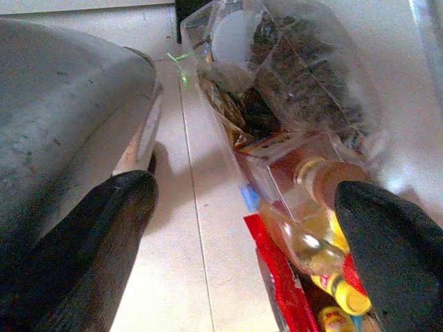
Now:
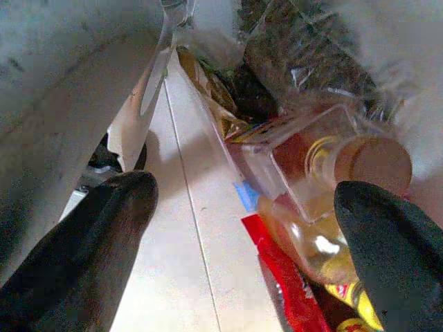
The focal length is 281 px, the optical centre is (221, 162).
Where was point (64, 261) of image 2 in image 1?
on the gripper
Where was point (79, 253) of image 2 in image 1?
on the gripper
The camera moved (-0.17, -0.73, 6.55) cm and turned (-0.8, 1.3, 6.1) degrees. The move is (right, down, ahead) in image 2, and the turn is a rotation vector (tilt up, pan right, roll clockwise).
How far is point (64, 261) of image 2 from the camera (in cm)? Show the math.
Match in image 1: it moves with the camera, so can't triangulate
Estimated depth: about 5.8 cm
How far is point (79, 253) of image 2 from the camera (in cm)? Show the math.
Match in image 1: it moves with the camera, so can't triangulate
Estimated depth: about 5.9 cm
